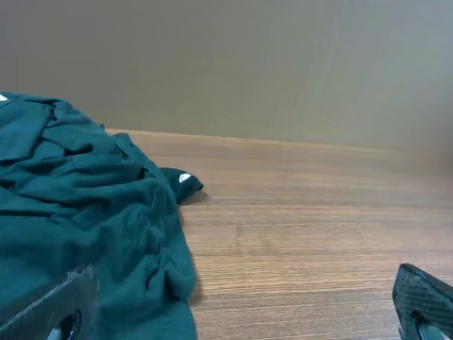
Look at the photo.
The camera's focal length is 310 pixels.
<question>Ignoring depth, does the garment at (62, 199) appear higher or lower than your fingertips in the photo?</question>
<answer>higher</answer>
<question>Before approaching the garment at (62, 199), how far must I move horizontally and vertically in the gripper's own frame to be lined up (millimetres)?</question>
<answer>171 left and 75 down</answer>
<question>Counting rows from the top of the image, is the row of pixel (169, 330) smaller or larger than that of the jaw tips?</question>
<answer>larger</answer>
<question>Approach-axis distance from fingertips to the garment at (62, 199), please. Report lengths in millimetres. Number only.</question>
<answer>168</answer>
